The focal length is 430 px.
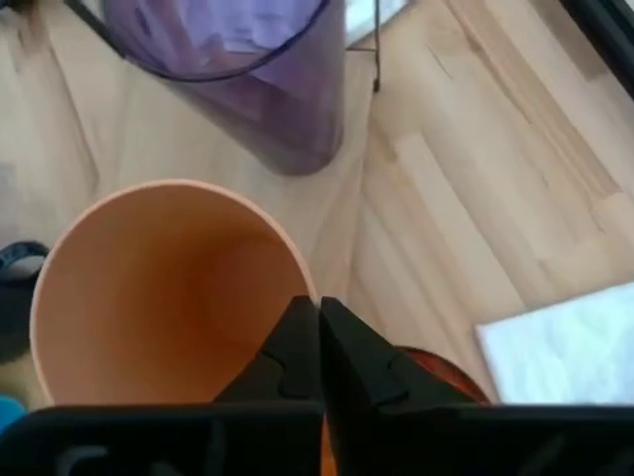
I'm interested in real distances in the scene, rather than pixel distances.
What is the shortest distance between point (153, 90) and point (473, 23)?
0.823 ft

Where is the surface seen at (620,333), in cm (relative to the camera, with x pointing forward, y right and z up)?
(28.1, 18.9, -6.0)

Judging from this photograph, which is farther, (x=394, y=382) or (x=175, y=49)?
(x=175, y=49)

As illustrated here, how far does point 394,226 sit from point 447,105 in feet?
0.330

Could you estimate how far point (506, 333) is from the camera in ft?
0.965

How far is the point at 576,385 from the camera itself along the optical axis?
0.282 metres

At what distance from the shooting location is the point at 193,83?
140mm

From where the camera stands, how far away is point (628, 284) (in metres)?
0.286

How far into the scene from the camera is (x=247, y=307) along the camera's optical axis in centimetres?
17.6

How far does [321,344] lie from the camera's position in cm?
8.8

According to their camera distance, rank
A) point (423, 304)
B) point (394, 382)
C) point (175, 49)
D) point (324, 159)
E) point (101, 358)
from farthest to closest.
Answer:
point (423, 304) > point (324, 159) > point (175, 49) > point (101, 358) > point (394, 382)

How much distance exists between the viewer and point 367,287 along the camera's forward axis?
0.318m

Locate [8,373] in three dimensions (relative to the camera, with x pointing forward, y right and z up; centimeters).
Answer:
(34.4, -26.6, -11.7)

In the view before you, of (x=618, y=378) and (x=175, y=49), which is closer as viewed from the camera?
(x=175, y=49)

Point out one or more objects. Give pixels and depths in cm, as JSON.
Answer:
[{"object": "light orange cup", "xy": [172, 294], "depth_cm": 15.6}]

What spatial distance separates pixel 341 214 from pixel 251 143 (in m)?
0.090

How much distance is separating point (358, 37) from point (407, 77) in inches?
1.97

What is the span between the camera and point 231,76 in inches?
5.33
